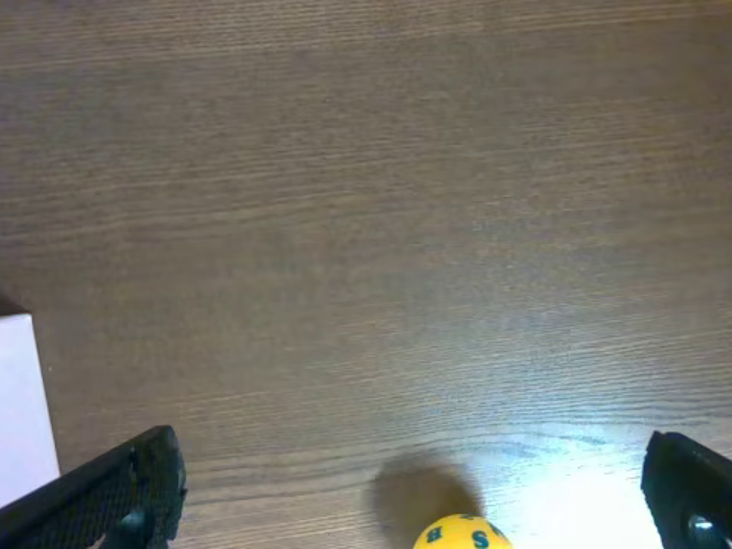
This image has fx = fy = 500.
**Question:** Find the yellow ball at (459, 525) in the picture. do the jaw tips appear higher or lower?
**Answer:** higher

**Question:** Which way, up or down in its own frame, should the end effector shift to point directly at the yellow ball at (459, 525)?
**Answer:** down

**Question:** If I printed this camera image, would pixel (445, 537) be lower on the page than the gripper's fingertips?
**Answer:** yes

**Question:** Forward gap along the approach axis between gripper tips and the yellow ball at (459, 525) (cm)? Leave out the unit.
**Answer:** 13.1

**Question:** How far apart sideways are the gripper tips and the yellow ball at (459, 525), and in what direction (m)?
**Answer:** right 0.023

